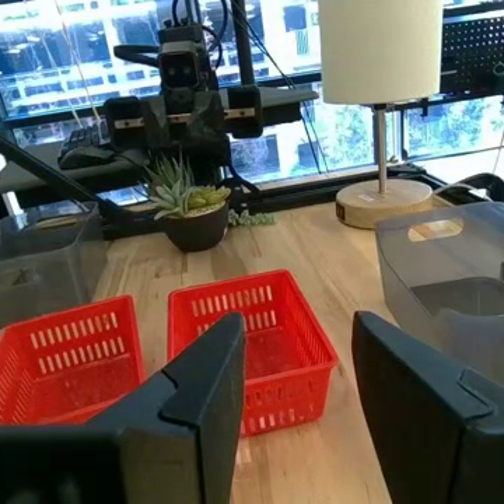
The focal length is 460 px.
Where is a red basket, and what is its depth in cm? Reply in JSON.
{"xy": [290, 356], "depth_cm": 39.7}
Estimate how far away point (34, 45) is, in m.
2.896
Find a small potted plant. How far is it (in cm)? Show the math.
Position in the image: (191, 216)
Endpoints: (147, 186), (226, 232)
Size in pixels = sqrt((226 - 147)^2 + (232 - 186)^2) = 91 px
Real size: about 12.7 cm
Distance from the camera = focal length * real size / size in pixels = 460 * 12.7 / 91 = 64.2 cm
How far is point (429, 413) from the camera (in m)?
0.068
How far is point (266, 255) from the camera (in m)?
0.604
